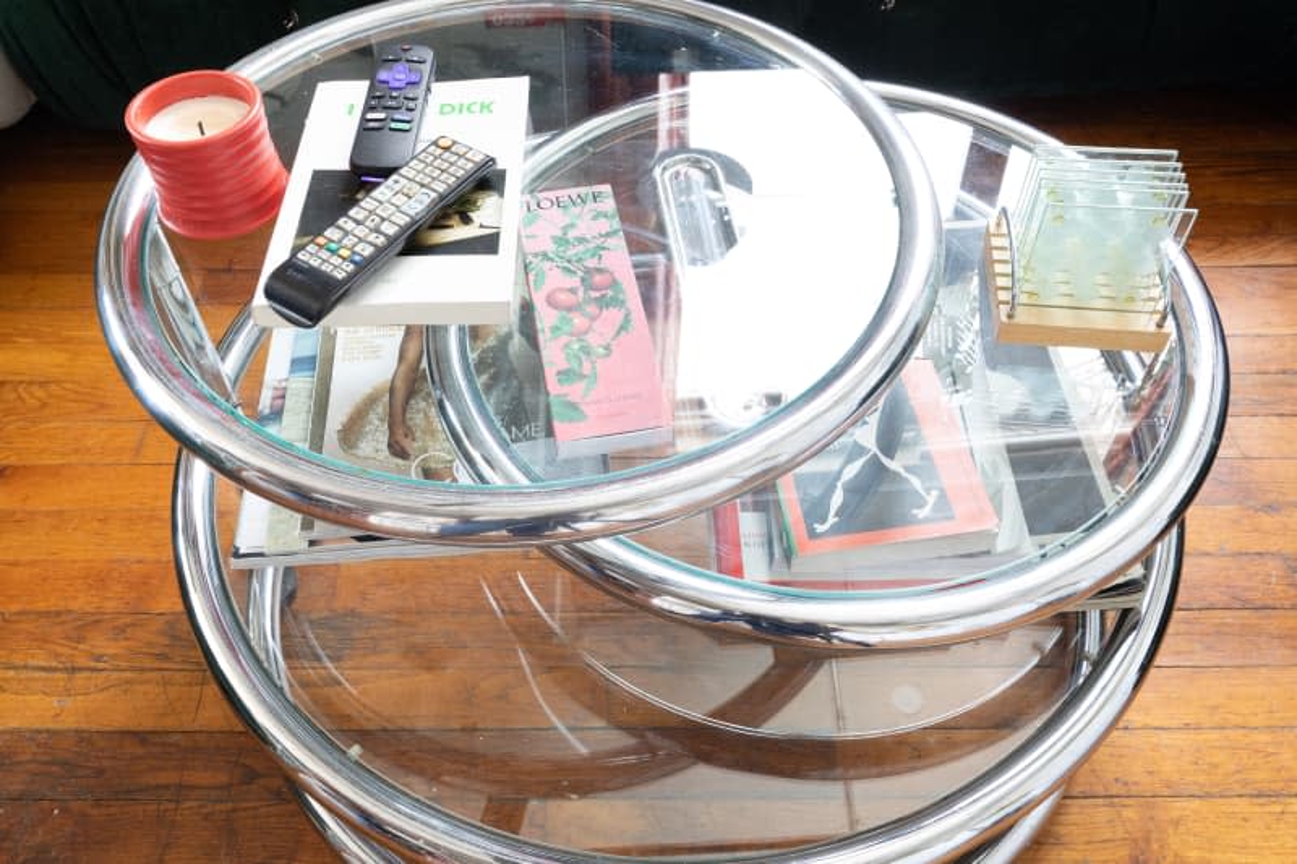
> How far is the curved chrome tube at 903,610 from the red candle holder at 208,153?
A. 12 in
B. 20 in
B. 20 in
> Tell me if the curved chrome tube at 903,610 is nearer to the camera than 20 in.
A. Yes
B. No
B. No
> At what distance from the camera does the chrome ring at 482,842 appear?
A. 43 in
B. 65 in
A. 43 in
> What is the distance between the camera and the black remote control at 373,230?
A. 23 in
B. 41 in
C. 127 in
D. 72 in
B. 41 in
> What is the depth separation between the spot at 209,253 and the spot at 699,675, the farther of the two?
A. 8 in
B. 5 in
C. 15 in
A. 8 in
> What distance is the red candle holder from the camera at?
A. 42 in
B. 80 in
A. 42 in
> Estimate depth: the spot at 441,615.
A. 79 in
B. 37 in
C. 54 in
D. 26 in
C. 54 in
